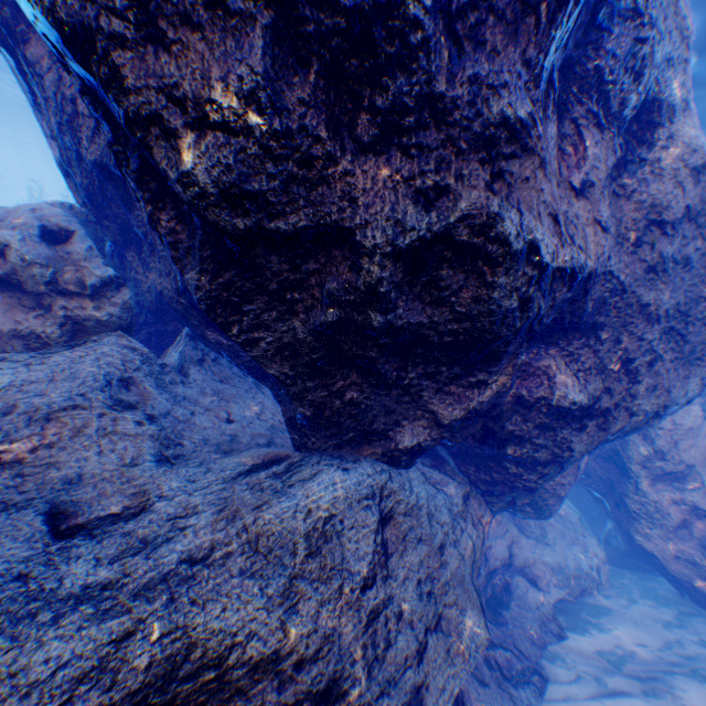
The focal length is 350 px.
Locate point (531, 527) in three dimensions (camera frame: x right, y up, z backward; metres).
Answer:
(4.24, -4.16, -8.41)

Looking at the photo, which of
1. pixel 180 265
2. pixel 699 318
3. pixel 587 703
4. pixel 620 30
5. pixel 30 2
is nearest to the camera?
pixel 30 2

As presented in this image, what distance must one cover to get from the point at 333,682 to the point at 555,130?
4674 mm

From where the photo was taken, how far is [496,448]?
4.41 metres

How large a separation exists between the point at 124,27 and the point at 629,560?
488 inches

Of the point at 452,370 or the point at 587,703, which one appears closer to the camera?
the point at 452,370

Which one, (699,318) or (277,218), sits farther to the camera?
(699,318)

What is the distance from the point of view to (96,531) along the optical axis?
7.99 ft

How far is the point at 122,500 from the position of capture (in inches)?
107

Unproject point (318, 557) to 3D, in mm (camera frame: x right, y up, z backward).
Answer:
(-271, -1594, -2750)

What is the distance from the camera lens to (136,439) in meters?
3.23

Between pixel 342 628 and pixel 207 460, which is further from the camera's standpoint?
pixel 207 460

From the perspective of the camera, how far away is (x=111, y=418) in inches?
129

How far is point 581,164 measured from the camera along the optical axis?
134 inches

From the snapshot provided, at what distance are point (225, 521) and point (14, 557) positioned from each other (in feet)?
3.95

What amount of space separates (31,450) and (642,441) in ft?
30.8

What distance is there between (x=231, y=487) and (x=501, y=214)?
2.99 meters

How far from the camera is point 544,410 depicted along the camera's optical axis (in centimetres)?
413

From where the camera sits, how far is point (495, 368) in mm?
3396

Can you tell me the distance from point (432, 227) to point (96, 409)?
334cm

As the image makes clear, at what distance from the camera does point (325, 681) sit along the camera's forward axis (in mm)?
2529

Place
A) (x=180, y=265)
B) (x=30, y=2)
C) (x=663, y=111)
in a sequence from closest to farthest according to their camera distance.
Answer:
(x=30, y=2), (x=180, y=265), (x=663, y=111)

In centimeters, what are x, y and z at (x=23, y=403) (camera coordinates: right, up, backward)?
(-295, -45, -316)
